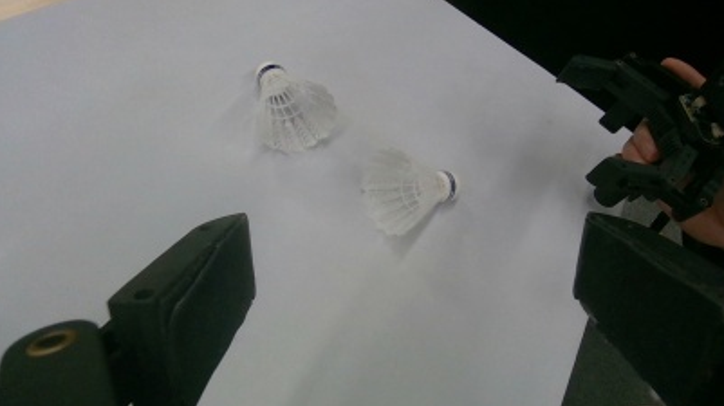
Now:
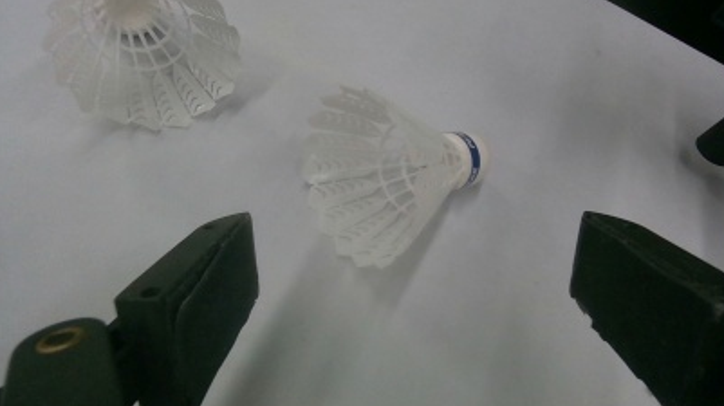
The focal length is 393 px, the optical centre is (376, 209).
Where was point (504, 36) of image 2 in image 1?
[487, 107]
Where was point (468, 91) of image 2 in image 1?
[458, 143]
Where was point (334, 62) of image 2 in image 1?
[380, 119]
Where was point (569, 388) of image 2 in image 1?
[487, 311]
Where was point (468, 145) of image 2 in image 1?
[450, 179]
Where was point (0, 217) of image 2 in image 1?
[220, 191]
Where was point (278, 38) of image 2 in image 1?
[349, 101]
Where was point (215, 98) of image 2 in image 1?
[317, 138]
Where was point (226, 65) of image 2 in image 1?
[325, 122]
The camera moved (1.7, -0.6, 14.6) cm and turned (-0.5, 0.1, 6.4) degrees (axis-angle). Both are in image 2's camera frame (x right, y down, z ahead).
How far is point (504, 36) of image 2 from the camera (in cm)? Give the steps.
Match in image 1: (487, 107)
Lens distortion: small
Corrected for the turn = (487, 107) rotated by (0.5, -0.1, -6.4) degrees = (474, 92)
Parallax in y = 92 - 36 = 56 px
Pixels from centre = 92 - 209 = -117 px
Depth = (focal length · move down - pixels from centre · move ahead) / parallax = (393 · (-0.6) - (-117) · 14.6) / 56 = (-235.8 - (-1708.2)) / 56 = 1472.4 / 56 = 26.3 cm
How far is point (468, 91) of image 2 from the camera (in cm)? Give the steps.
Match in image 1: (458, 143)
Lens distortion: small
Corrected for the turn = (458, 143) rotated by (0.5, -0.1, -6.4) degrees = (449, 131)
Parallax in y = 131 - 91 = 40 px
Pixels from centre = 131 - 209 = -78 px
Depth = (focal length · move down - pixels from centre · move ahead) / parallax = (393 · (-0.6) - (-78) · 14.6) / 40 = (-235.8 - (-1138.8)) / 40 = 903 / 40 = 22.6 cm
